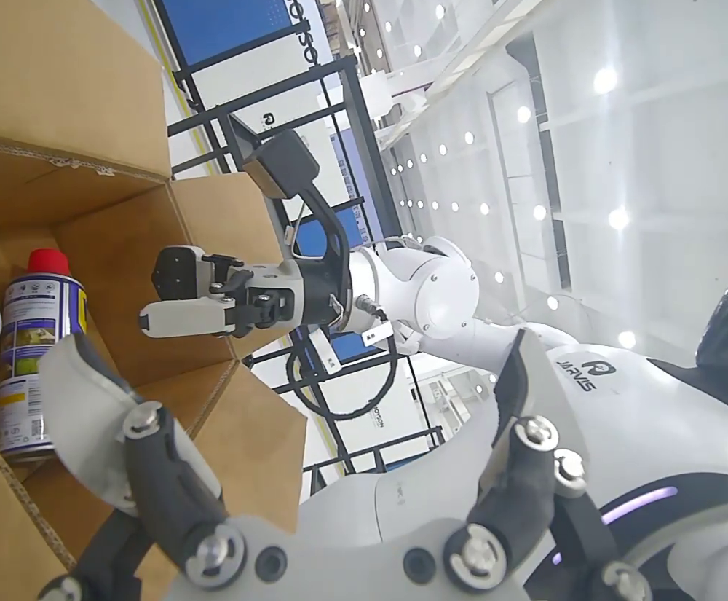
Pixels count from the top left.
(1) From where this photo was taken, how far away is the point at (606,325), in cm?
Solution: ~532.8 centimeters
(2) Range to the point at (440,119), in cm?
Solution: ~667.5 centimeters
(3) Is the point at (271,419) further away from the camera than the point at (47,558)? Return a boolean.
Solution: true
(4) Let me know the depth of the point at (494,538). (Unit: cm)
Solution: ~5.6 centimeters
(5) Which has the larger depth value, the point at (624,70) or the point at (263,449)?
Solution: the point at (624,70)
